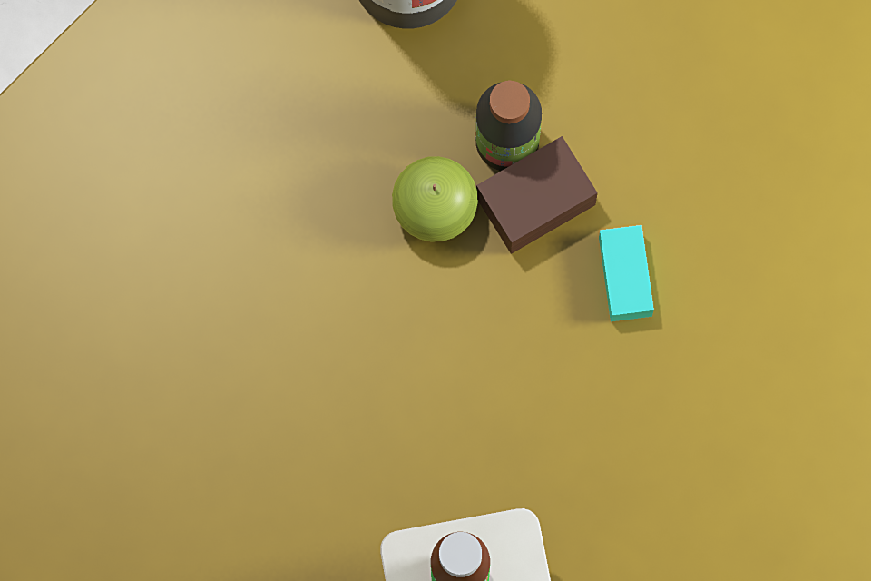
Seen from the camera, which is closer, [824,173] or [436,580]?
[436,580]

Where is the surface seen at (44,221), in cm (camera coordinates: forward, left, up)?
(255.9, 30.4, 5.3)

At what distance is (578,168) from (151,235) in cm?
33.6

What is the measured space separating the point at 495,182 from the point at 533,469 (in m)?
0.223

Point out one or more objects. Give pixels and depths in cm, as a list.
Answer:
- block [536, 194]: 252.3 cm

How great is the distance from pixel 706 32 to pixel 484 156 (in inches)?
8.08

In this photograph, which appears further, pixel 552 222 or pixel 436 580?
pixel 552 222

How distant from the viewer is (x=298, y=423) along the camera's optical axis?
2.522 m

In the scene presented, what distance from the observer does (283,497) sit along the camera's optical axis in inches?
98.78

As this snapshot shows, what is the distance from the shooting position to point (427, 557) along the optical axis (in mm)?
2422

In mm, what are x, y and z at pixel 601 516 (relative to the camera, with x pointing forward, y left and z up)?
(2504, -126, -172)

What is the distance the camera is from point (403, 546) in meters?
2.424

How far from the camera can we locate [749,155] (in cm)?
256.8

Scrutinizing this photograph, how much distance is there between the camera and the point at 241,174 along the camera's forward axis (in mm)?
2567

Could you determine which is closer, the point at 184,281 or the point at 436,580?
the point at 436,580

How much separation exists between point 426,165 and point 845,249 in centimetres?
33.3

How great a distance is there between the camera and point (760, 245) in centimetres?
255.2

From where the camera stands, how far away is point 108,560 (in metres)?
2.499
